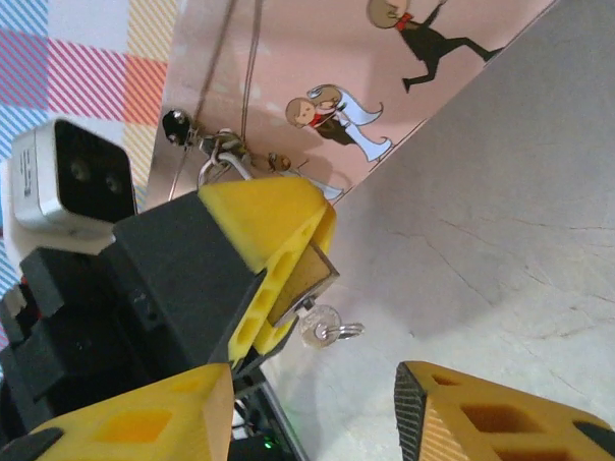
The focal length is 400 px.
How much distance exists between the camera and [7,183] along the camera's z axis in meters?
0.152

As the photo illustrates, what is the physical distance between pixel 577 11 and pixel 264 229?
15.6 centimetres

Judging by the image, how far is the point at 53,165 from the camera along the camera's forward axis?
147 millimetres

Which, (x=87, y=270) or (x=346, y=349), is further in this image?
(x=346, y=349)

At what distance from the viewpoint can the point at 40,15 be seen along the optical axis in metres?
0.482

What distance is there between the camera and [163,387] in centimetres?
7.7

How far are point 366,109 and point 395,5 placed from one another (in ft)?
0.123

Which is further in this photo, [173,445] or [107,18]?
[107,18]

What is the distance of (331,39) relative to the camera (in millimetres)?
124

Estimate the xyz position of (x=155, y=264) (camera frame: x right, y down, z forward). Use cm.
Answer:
(-4.8, 1.1, 12.5)

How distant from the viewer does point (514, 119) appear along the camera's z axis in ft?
0.606

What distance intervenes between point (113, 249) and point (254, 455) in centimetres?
32.4

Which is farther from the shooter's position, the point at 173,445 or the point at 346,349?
the point at 346,349

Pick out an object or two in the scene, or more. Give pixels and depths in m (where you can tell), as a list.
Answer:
- padlock (311, 278): 0.137 m
- key (330, 331)

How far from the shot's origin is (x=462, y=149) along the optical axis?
0.213m

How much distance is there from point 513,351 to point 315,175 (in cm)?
12.1

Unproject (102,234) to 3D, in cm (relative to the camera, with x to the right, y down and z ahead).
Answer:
(-8.7, 0.2, 16.9)

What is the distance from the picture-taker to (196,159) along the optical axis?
0.585ft
